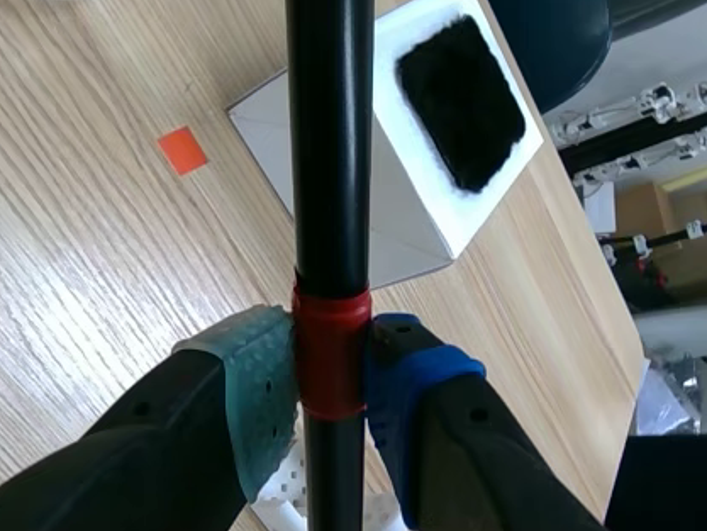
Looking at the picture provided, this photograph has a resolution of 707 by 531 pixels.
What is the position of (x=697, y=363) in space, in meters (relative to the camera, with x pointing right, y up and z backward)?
(1.272, -0.362, -2.354)

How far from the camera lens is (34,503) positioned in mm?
65

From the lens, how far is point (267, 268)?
13.25 inches

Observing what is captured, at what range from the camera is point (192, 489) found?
0.089 m

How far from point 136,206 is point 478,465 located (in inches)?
9.69

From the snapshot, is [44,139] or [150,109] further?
[150,109]

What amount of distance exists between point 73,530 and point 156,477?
15mm

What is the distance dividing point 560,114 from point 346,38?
215.6 cm

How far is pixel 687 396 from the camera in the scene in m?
2.121

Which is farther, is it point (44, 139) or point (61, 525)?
point (44, 139)

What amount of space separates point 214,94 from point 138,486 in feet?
0.943

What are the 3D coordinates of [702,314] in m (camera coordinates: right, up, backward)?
(1.212, -0.169, -2.222)

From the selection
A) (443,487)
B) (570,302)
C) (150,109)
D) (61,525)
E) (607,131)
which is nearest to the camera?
(61,525)

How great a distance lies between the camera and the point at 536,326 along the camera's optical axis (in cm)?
53.5

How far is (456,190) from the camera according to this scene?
1.098ft

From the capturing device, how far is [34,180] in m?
0.261

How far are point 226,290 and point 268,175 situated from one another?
0.070m

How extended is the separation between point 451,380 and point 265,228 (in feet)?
0.844

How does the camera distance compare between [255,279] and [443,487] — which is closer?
[443,487]

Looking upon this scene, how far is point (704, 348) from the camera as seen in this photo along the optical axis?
2239 millimetres

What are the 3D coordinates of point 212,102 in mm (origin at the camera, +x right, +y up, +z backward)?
(-69, 79, -337)

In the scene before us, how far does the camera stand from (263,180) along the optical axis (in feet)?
1.145

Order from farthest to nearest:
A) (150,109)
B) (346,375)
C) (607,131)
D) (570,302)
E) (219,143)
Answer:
(607,131)
(570,302)
(219,143)
(150,109)
(346,375)
